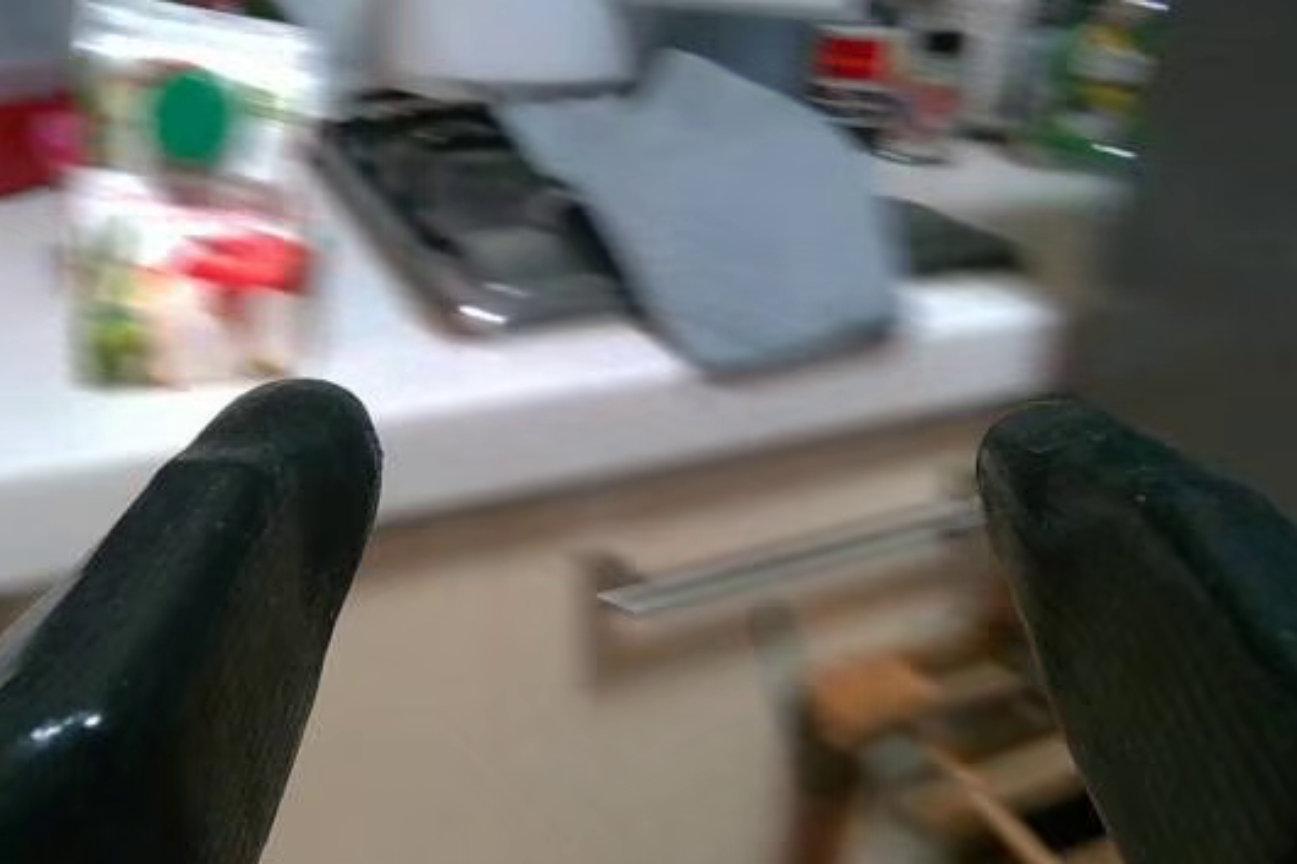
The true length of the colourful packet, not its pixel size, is 122 mm.
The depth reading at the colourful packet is 314 mm.
